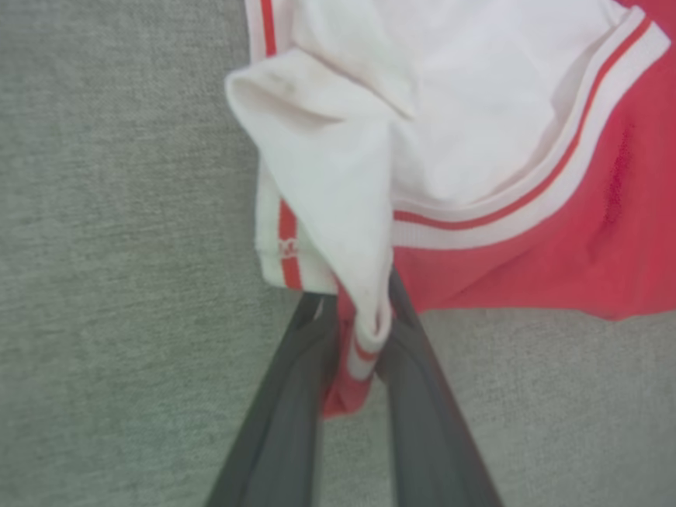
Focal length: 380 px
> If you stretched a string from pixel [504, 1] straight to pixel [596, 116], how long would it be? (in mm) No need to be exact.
52 mm
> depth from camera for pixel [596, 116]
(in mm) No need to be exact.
125 mm
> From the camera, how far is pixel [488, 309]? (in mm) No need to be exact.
133 mm
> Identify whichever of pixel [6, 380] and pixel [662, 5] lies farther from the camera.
pixel [662, 5]
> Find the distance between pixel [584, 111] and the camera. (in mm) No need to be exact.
124 mm
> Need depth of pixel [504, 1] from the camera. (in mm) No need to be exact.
124 mm
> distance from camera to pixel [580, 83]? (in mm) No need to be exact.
126 mm
